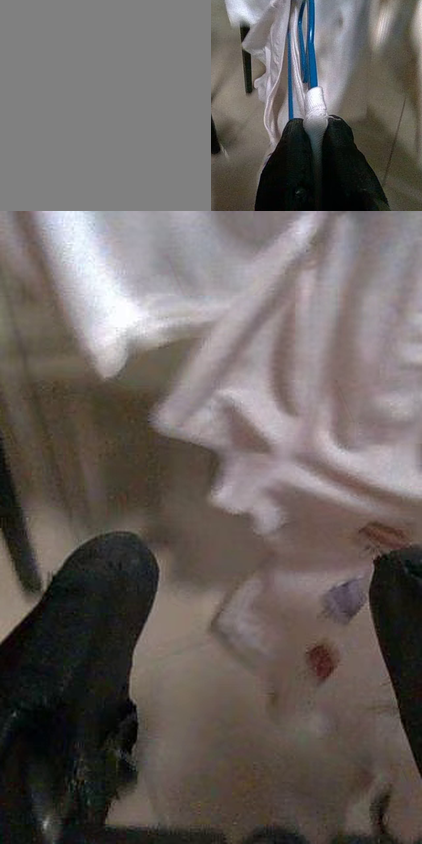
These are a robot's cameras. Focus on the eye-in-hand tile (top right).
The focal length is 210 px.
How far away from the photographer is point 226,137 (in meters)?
0.761

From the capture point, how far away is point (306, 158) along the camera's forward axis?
6.6 cm

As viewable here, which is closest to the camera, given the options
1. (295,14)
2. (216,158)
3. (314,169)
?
(314,169)

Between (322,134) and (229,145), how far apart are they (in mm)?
763

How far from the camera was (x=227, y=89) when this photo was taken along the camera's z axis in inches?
34.19

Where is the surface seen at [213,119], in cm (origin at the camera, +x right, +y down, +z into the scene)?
(-41.6, 5.7, 78.6)

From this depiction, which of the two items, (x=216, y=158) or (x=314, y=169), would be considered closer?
(x=314, y=169)

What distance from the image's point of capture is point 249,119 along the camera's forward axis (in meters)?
0.820

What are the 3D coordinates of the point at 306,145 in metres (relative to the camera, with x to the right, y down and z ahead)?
(-0.003, 0.014, 0.072)

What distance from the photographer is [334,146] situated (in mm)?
71

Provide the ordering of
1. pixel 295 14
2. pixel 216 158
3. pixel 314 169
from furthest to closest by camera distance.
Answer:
1. pixel 216 158
2. pixel 295 14
3. pixel 314 169

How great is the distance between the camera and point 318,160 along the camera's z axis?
7.3 centimetres

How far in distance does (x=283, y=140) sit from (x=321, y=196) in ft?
0.075

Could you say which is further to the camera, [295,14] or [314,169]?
[295,14]

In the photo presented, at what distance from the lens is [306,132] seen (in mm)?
79

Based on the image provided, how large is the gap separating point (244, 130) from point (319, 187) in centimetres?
78.3

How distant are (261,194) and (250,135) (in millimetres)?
773

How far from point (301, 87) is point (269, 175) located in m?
0.059

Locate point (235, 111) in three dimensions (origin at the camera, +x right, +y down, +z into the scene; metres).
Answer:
(-0.340, 0.025, 0.825)

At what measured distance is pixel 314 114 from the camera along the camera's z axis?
8.1 cm

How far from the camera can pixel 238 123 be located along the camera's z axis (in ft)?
2.629

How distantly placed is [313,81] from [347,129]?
0.089ft
